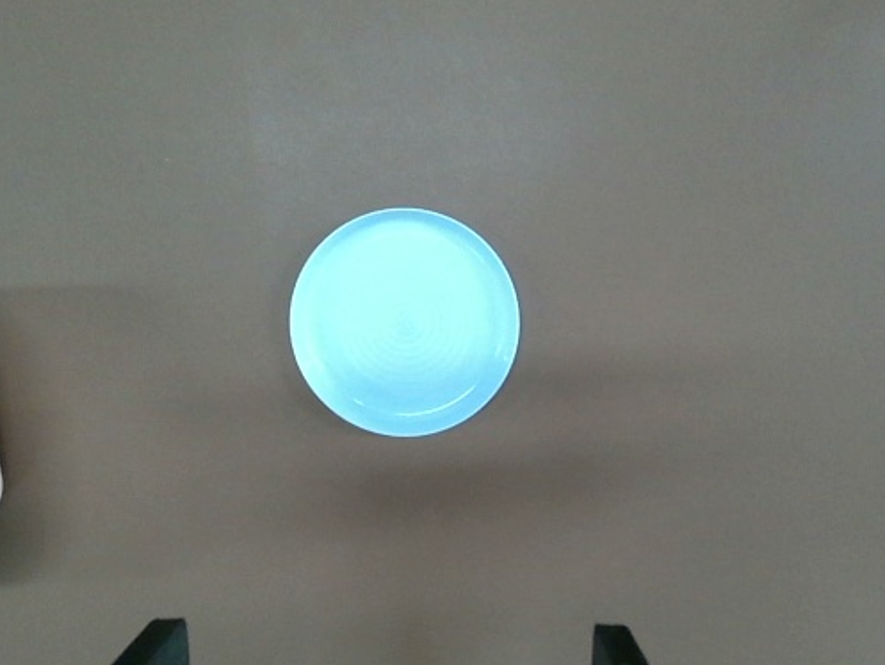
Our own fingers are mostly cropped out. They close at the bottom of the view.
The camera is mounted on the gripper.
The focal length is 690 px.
Measured at the fingertips, my distance to the blue plate at (406,321) is 41.9 centimetres.
